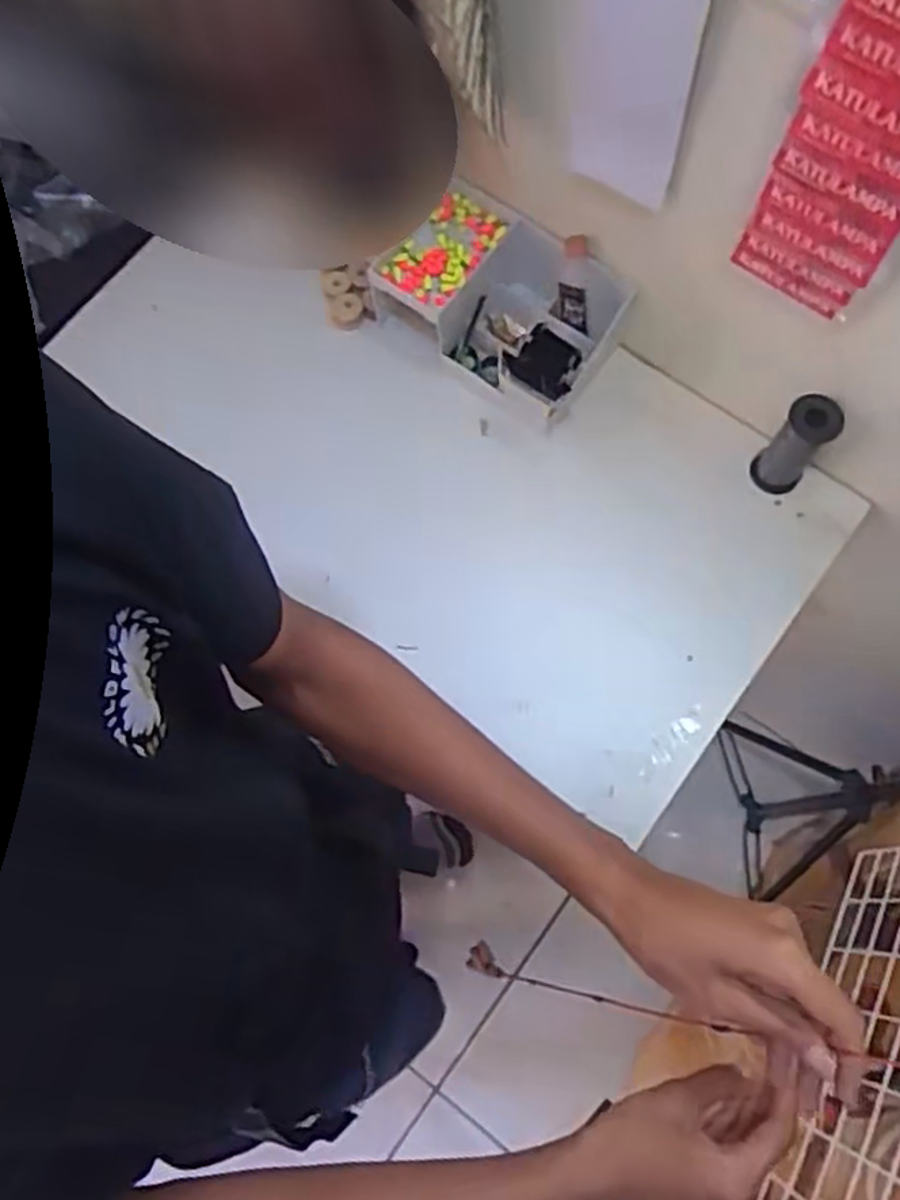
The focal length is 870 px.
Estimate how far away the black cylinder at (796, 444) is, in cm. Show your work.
Edge pixels: (832, 398), (757, 487)
Physical span ≈ 11.4 cm
Apparent span = sqrt((832 - 757)^2 + (487 - 398)^2) = 116 px
Distance = focal length * physical span / apparent span = 870 * 11.4 / 116 = 85.5 cm
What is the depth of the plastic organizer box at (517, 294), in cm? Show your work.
Edge pixels: (406, 241), (599, 369)
Physical span ≈ 24.1 cm
Apparent span = sqrt((599 - 406)^2 + (369 - 241)^2) = 232 px
Distance = focal length * physical span / apparent span = 870 * 24.1 / 232 = 90.4 cm
